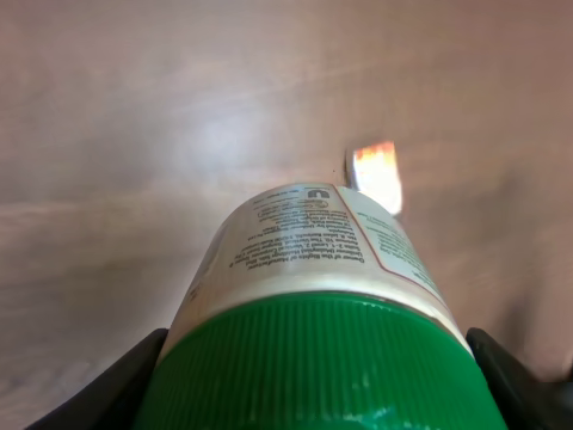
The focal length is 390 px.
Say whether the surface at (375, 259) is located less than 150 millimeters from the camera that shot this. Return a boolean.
true

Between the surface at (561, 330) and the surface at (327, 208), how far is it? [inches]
My estimate is 25.7 inches.

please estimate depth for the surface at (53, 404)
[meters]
The depth is 0.382 meters.

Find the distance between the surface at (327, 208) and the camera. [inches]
About 3.8 inches from the camera.

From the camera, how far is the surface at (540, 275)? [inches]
I'd say 21.8 inches.

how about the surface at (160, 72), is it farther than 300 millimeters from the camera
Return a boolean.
true

